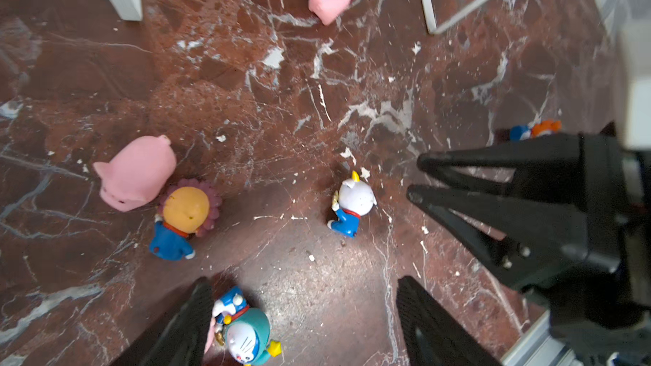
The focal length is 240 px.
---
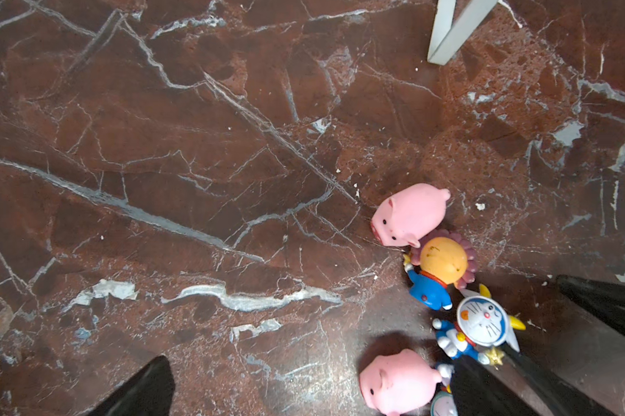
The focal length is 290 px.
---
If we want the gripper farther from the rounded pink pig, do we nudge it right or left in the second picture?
Left.
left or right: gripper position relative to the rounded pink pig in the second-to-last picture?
Right.
